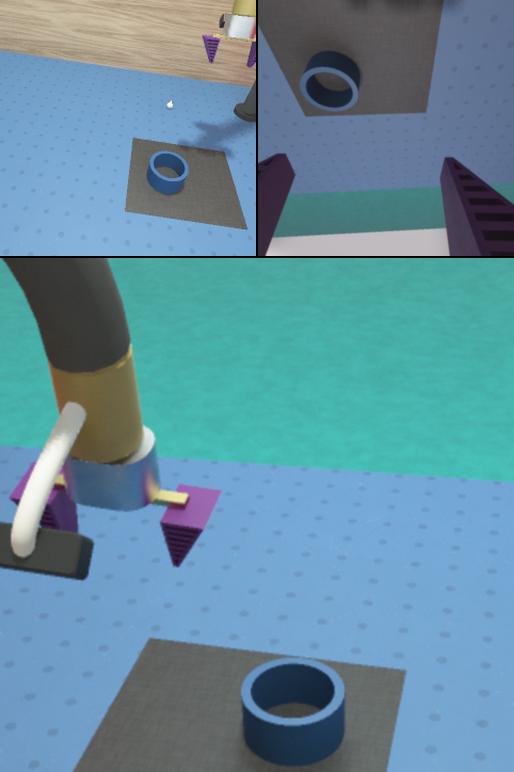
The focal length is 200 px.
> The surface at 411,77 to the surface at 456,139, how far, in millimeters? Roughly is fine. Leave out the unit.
243
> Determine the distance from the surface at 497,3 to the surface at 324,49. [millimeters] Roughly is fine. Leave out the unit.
273
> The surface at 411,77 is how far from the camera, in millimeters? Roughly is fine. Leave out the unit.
374
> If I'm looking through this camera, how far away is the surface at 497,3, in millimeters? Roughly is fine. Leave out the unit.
276
